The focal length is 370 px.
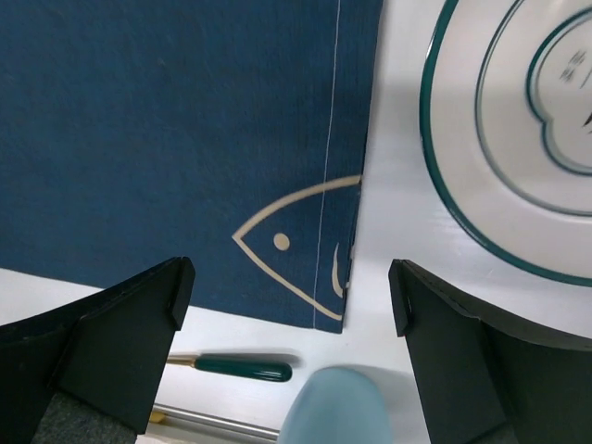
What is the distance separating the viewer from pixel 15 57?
20.3 centimetres

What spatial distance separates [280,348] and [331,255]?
9.7 centimetres

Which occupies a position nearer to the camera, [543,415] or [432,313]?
[543,415]

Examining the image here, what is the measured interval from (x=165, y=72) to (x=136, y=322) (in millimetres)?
134

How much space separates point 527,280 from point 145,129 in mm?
228

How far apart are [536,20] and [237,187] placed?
158mm

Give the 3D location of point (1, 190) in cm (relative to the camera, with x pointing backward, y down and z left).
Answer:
(-25.6, -2.2, 20.7)

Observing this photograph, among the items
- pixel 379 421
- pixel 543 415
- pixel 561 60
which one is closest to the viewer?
pixel 543 415

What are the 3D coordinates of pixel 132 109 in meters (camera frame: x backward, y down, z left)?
(-0.201, -0.062, 0.091)

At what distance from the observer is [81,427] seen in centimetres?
8.3

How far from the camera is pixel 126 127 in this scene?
0.682 ft

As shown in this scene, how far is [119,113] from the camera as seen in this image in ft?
0.67

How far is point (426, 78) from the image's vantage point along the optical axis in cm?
15.2

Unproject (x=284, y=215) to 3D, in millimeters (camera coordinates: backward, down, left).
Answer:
(-211, -4, 6)

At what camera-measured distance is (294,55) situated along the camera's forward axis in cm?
16.7

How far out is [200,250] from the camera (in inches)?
9.43

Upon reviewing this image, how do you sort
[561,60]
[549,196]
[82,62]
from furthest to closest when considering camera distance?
[82,62], [549,196], [561,60]

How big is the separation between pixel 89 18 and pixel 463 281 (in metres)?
0.24

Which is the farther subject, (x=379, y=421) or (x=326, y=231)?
(x=379, y=421)

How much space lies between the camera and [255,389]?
303 millimetres

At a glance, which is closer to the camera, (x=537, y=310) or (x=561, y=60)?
(x=561, y=60)

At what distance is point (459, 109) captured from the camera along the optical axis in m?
0.16

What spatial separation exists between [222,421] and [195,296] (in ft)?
0.51
